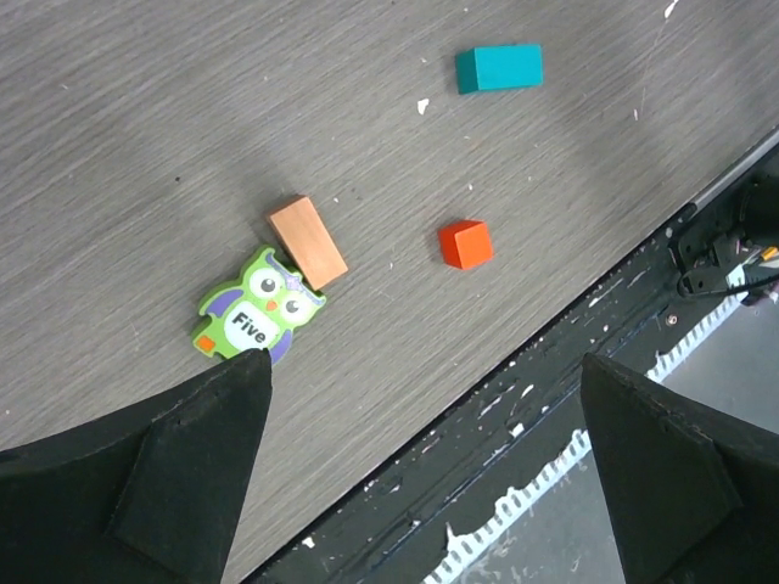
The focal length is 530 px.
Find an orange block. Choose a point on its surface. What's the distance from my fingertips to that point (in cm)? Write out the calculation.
Where the fingertips would meet: pixel (424, 358), depth ~ 14.9 cm
Orange block: pixel (466, 250), depth ~ 34.5 cm
Forward = object depth - fingertip depth = 34.5 - 14.9 = 19.6 cm
Right of the fingertips ~ 2.5 cm
Down from the fingertips ~ -4.7 cm
Distance = sqrt(forward**2 + right**2 + down**2) = sqrt(19.6**2 + 2.5**2 + (-4.7)**2) = 20.3 cm
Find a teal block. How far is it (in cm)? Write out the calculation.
Position in the image: (496, 67)
Edge pixels: (456, 72), (541, 63)
Span in the image = sqrt((541 - 456)**2 + (72 - 63)**2) = 85 px
Real span ~ 5.5 cm
Depth = focal length * real span / span in the image = 530 * 5.5 / 85 = 34.3 cm
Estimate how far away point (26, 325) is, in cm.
26.9
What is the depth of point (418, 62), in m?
0.330
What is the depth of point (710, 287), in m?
0.481
